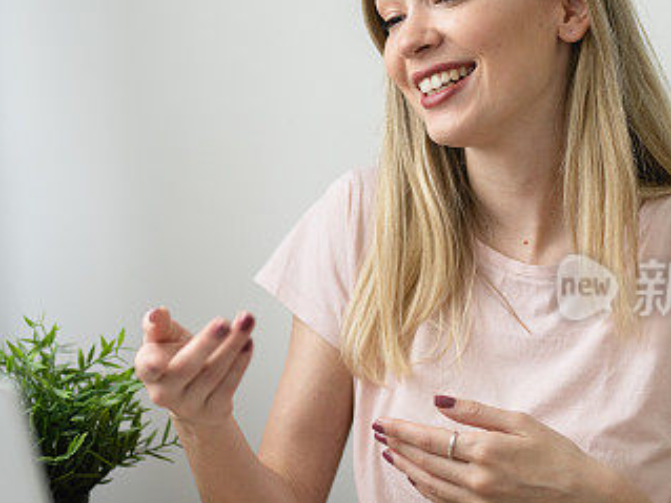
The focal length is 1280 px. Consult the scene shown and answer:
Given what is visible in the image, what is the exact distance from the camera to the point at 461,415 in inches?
38.6

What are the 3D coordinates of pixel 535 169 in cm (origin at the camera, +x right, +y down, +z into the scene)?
(20, -8, 134)

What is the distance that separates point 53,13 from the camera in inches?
66.5

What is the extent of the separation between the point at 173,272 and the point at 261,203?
0.49 ft

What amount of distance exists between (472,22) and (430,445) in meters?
0.45

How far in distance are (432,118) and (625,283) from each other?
0.24 metres

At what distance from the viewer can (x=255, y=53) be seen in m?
1.69

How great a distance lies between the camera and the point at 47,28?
1691 mm

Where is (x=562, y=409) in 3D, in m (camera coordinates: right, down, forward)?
(0.21, 0.15, 1.23)

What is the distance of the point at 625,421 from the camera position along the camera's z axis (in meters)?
1.20

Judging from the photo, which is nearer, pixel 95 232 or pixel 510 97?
pixel 510 97

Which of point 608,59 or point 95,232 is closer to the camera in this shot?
point 608,59

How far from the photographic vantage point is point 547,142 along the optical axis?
1342mm

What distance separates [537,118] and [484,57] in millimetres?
103

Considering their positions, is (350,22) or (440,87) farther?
(350,22)

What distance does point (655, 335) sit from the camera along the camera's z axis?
123 centimetres

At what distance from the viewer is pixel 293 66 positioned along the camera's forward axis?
1695 mm

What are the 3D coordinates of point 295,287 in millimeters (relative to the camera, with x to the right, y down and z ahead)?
(-44, 38, 1373)

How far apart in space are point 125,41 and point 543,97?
0.62 m

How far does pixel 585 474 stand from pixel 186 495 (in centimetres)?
77

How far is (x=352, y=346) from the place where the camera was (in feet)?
4.28
